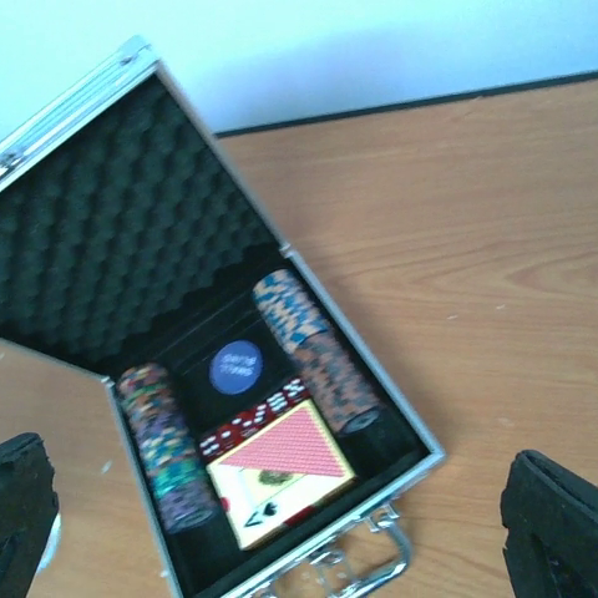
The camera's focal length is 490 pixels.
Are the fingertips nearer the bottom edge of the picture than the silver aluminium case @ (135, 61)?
yes

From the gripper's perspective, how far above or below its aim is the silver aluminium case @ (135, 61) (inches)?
up 2.6

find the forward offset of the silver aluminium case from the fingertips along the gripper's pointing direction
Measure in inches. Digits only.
8.2

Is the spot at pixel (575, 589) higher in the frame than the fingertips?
no

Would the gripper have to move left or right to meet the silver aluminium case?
left

